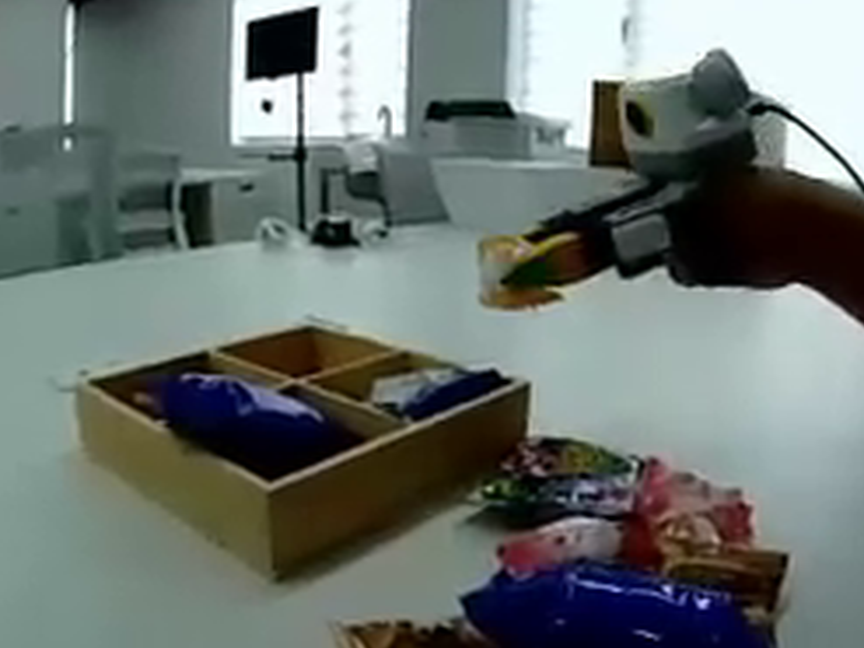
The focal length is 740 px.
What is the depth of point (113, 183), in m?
1.309
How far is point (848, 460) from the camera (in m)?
0.454
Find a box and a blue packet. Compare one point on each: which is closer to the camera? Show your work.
Box: pixel (274, 523), depth ≈ 31.1 cm
Blue packet: pixel (652, 646), depth ≈ 23.2 cm
Comparison: 23.2 < 31.1
Closer: blue packet
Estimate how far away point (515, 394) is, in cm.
43.7
